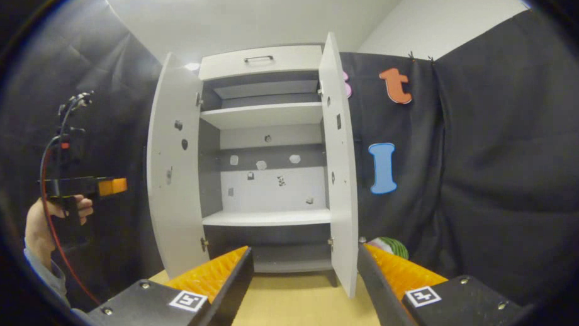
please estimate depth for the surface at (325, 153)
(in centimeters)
100.2 centimeters
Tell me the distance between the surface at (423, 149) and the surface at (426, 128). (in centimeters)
15.4 centimeters
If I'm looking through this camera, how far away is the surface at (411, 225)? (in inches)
40.8 inches
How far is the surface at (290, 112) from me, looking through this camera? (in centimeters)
77.6 centimeters
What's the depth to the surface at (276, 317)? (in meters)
0.480 meters
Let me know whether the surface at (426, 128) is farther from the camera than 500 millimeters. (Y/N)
Y
